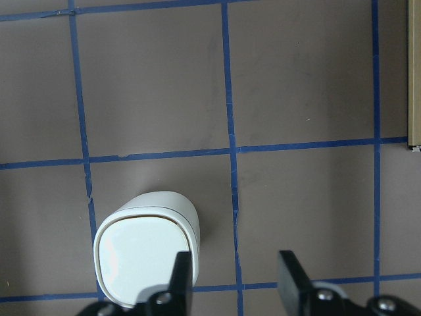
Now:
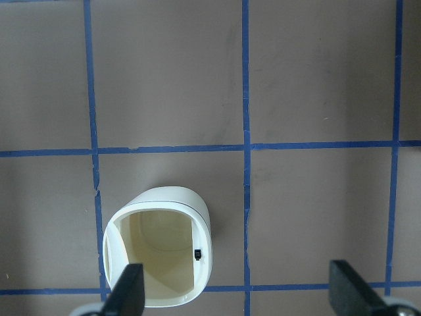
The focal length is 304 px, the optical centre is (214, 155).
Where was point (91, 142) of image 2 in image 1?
[82, 152]
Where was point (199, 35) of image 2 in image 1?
[181, 44]
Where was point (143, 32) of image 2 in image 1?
[127, 44]
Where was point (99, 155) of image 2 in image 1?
[91, 164]
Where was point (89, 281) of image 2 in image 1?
[86, 285]
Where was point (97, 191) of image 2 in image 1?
[90, 199]
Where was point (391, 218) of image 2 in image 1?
[376, 214]
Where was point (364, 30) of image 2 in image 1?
[341, 32]
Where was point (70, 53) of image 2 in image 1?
[58, 67]
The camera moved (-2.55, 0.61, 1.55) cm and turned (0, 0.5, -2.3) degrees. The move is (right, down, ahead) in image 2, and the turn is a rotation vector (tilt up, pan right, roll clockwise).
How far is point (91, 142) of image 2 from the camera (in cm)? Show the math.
Match in image 1: (82, 152)
Lens distortion: small
With the camera's turn undone = (82, 152) rotated by (0, -0.5, 2.3) degrees = (79, 147)
Disparity in x = 79 - 91 = -12 px
Pixels from centre = 79 - 214 = -135 px
Depth = (focal length · move right - pixels from centre · move ahead) / disparity = (304 · (-2.55) - (-135) · 1.55) / (-12) = (-775.2 - (-209.25)) / (-12) = -565.95 / (-12) = 47.2 cm
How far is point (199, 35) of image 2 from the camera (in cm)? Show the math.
Match in image 1: (181, 44)
Lens distortion: small
With the camera's turn undone = (181, 44) rotated by (0, -0.5, 2.3) degrees = (183, 43)
Disparity in x = 183 - 199 = -16 px
Pixels from centre = 183 - 214 = -31 px
Depth = (focal length · move right - pixels from centre · move ahead) / disparity = (304 · (-2.55) - (-31) · 1.55) / (-16) = (-775.2 - (-48.05)) / (-16) = -727.15 / (-16) = 45.4 cm
